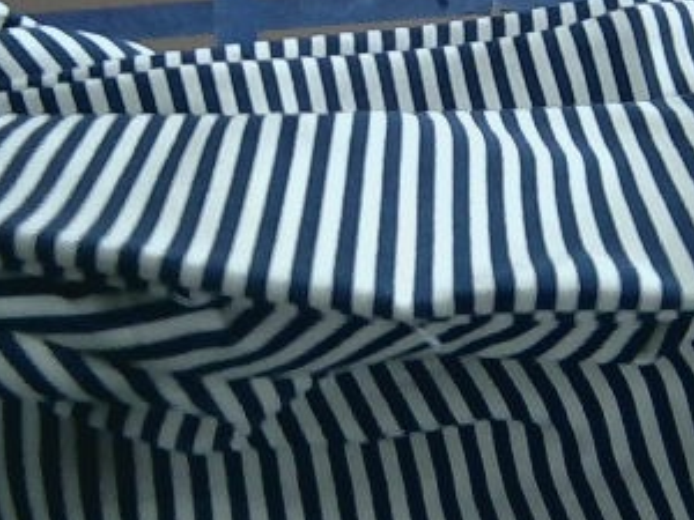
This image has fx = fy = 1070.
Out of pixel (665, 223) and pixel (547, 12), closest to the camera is pixel (665, 223).
